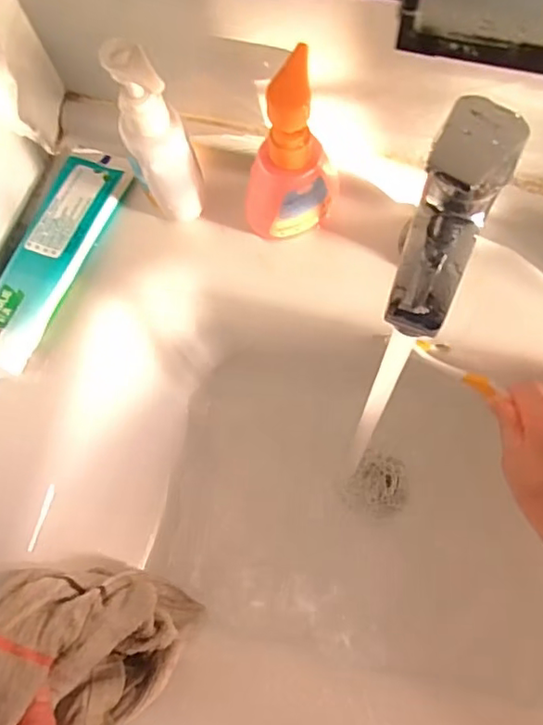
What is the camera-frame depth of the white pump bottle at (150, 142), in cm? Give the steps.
Edges: (109, 39), (193, 220)
Actual span parallel to the image plane ≈ 12.6 cm
Apparent span = √((193 - 109)² + (220 - 39)²) = 200 px
Focal length ≈ 580 px
Distance from the camera = focal length × actual span / apparent span = 580 × 12.6 / 200 = 36.5 cm
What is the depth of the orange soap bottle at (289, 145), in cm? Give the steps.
Edges: (305, 43), (268, 239)
Actual span parallel to the image plane ≈ 12.7 cm
Apparent span = √((305 - 268)² + (239 - 43)²) = 199 px
Distance from the camera = focal length × actual span / apparent span = 580 × 12.7 / 199 = 37.0 cm
